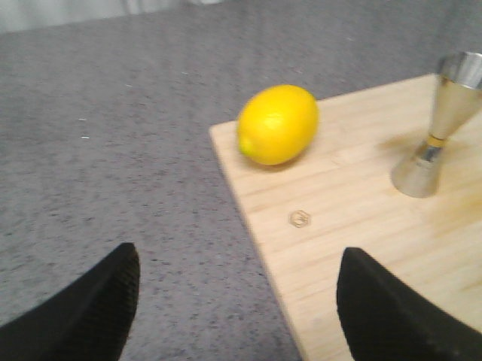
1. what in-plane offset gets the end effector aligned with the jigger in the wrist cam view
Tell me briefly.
14.9 centimetres right and 0.1 centimetres up should do it.
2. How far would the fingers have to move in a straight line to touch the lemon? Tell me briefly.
Around 19.8 centimetres, I'd say.
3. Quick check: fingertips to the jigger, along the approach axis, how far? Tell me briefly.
Close to 16.8 centimetres.
